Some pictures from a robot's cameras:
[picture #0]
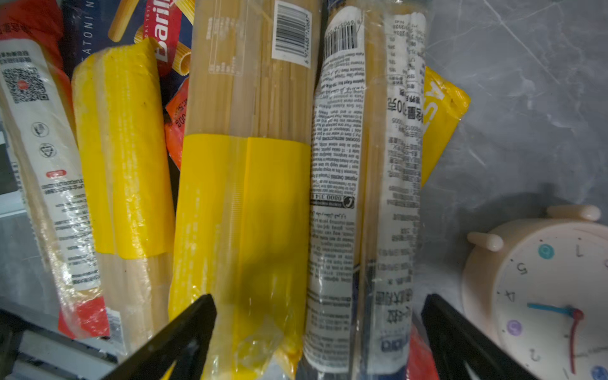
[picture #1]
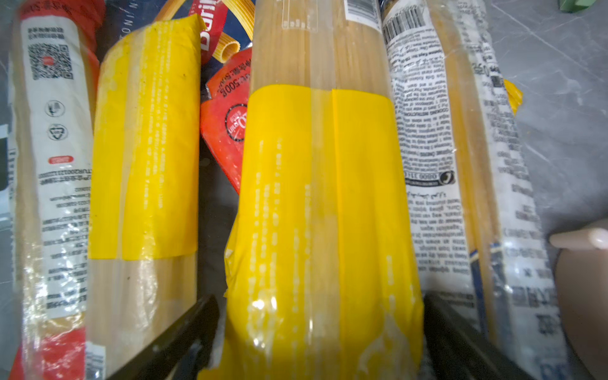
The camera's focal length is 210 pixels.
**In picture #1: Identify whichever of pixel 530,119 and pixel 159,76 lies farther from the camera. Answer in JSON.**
{"answer": "pixel 530,119"}

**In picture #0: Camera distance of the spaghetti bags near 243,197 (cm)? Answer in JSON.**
{"answer_cm": 11.2}

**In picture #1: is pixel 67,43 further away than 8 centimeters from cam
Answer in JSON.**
{"answer": true}

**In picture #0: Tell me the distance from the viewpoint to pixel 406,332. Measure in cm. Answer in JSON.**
{"answer_cm": 12.6}

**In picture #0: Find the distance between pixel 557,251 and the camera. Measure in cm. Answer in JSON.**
{"answer_cm": 15.7}

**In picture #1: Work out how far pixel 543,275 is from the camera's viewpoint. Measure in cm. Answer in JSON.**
{"answer_cm": 8.8}

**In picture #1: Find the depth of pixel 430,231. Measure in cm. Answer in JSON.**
{"answer_cm": 9.1}

